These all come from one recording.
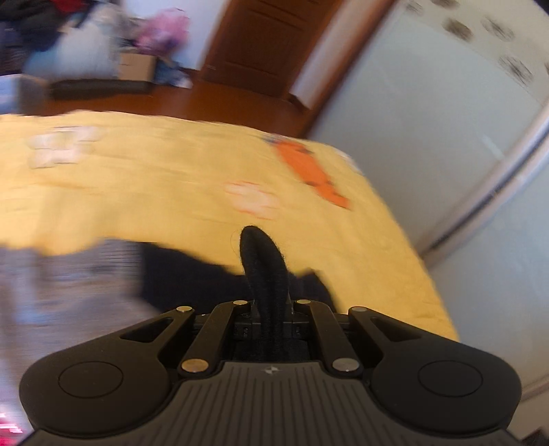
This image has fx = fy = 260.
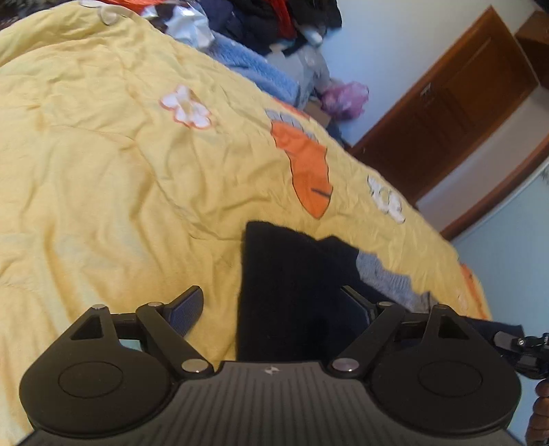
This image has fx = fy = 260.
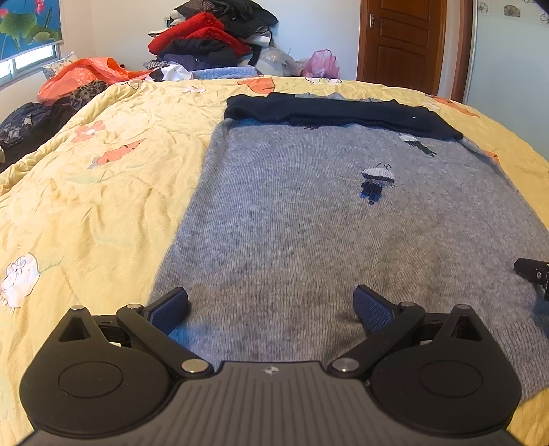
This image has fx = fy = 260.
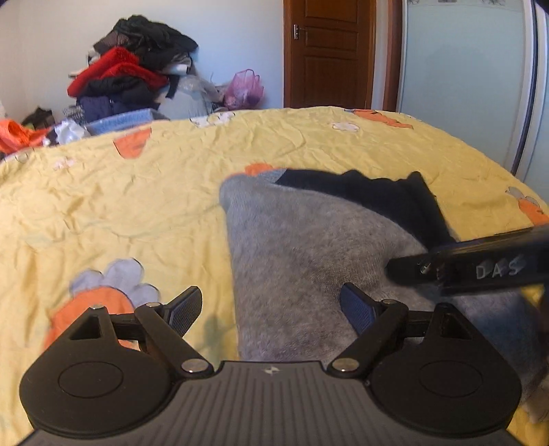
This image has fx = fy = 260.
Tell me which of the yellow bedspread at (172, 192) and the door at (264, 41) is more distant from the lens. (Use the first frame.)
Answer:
the door
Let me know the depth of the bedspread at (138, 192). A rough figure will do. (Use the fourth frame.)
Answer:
291 mm
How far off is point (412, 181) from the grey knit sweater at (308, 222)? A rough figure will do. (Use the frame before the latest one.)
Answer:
136 mm
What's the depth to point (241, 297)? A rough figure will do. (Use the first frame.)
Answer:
249 mm
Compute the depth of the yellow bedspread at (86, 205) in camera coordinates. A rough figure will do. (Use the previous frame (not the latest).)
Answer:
216 mm
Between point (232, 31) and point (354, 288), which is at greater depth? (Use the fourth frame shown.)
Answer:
point (232, 31)
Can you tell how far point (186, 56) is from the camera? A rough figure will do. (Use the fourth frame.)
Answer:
1611 mm
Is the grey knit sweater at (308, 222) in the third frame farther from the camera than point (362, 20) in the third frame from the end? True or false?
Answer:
false
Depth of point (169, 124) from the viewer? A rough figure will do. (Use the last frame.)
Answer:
498 mm
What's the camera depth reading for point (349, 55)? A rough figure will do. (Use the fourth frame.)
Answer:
1920 mm
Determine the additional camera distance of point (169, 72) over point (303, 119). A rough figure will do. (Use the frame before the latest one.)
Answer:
356 mm
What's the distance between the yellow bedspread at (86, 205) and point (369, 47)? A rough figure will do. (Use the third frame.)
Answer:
2487 mm
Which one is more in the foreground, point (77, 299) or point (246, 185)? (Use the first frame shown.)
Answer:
point (77, 299)
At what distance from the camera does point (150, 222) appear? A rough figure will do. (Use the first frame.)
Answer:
255 mm
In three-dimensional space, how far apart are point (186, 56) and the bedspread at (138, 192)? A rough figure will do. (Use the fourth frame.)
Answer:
1914 mm
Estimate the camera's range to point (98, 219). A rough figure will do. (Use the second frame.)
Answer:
131 mm
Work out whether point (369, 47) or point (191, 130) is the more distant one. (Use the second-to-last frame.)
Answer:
point (369, 47)
